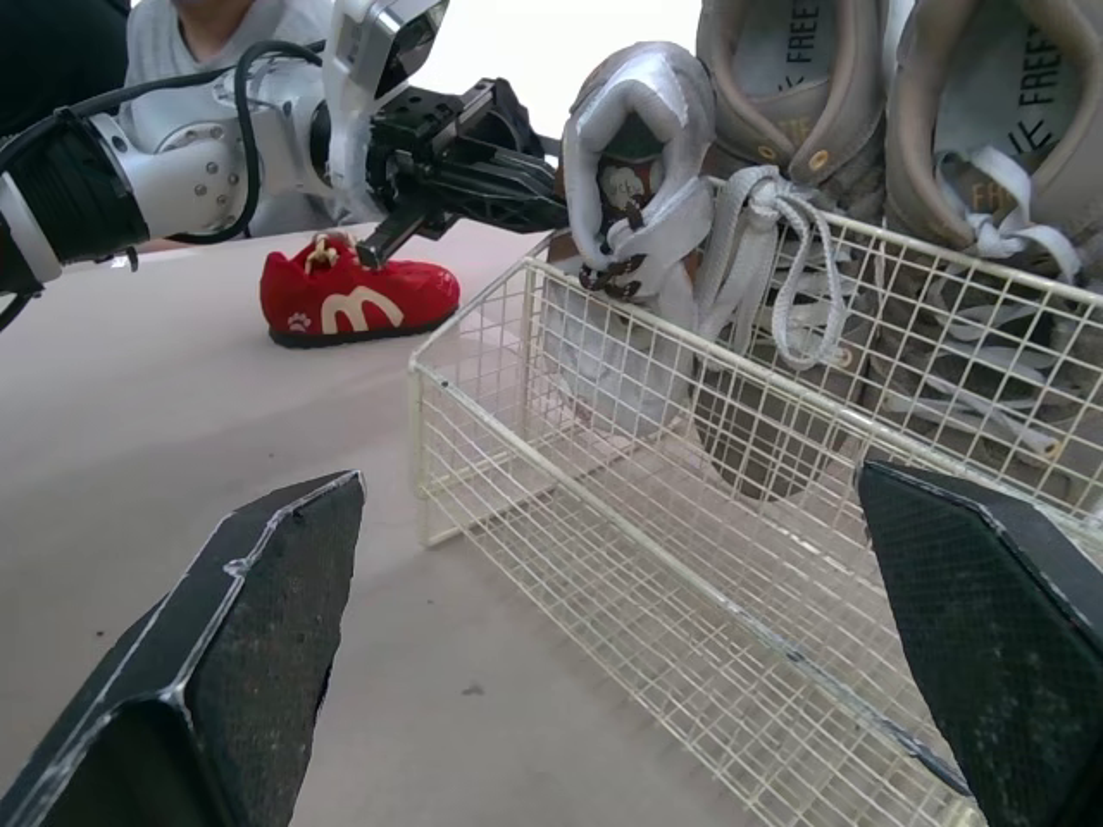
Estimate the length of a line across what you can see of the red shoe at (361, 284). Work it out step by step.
Physical size ≈ 14.6 cm
Endpoints: (260, 298), (451, 273)
Size in pixels = √((451 − 260)² + (298 − 273)²) = 193 px
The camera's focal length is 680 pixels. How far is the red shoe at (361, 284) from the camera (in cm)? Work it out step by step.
Depth = focal length × physical size ÷ size in pixels = 680 × 14.6 ÷ 193 = 51.4 cm
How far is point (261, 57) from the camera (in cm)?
33.8
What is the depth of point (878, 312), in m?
0.259
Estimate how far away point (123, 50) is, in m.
0.893
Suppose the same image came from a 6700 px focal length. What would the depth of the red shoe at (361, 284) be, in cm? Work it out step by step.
Depth = focal length × physical size ÷ size in pixels = 6700 × 14.6 ÷ 193 = 506.8 cm
